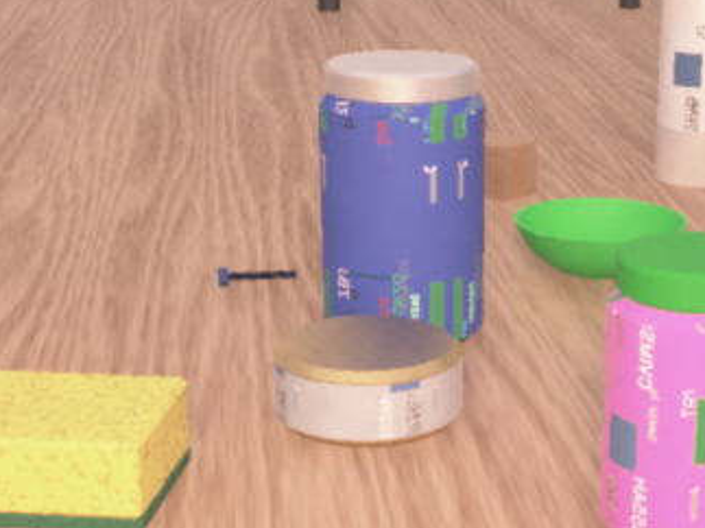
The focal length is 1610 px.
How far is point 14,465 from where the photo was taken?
0.618 metres

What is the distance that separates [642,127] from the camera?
1334 mm

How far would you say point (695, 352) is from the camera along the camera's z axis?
0.556m

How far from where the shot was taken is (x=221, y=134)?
1.320 m

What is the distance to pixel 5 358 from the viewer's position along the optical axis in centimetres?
81.3

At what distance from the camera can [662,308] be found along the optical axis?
56.0 centimetres

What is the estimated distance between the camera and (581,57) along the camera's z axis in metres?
1.674

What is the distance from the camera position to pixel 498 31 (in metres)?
1.849
